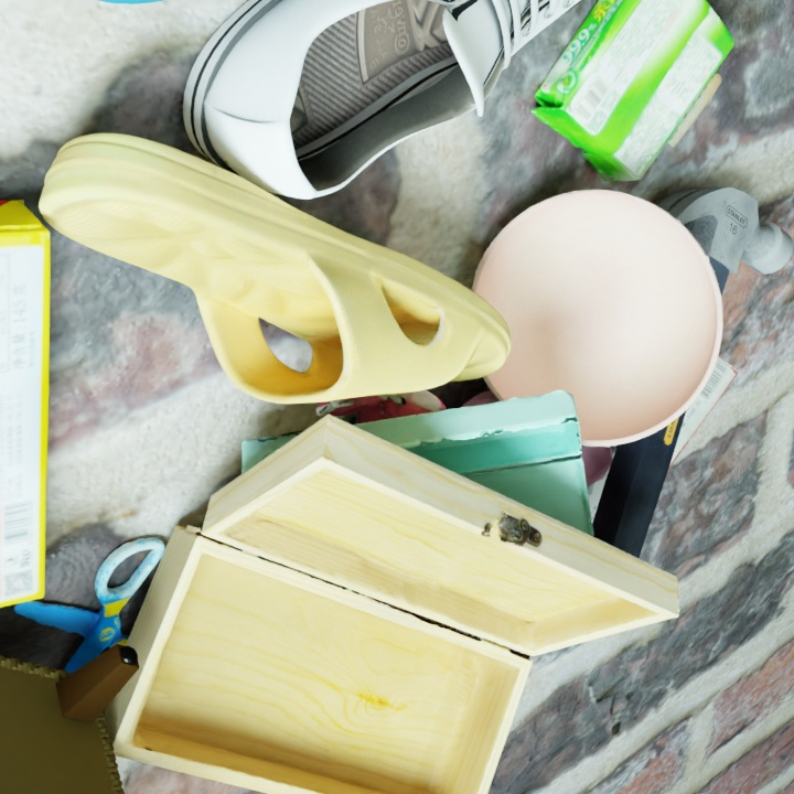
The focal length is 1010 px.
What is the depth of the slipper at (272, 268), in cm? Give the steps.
Edges: (52, 162), (495, 372)
Real size parallel to the image plane ≈ 23.9 cm
Size in the image = √((495 − 52)² + (372 − 162)²) = 490 px
Depth = focal length × real size ÷ size in the image = 1010 × 23.9 ÷ 490 = 49.3 cm
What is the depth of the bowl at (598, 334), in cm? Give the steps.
Edges: (597, 189), (597, 447)
Real size parallel to the image plane ≈ 15.9 cm
Size in the image = 447 − 189 = 258 px
Depth = focal length × real size ÷ size in the image = 1010 × 15.9 ÷ 258 = 62.2 cm
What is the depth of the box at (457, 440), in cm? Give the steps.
Edges: (242, 442), (590, 504)
Real size parallel to the image plane ≈ 20.7 cm
Size in the image = √((590 − 242)² + (504 − 442)²) = 353 px
Depth = focal length × real size ÷ size in the image = 1010 × 20.7 ÷ 353 = 59.2 cm
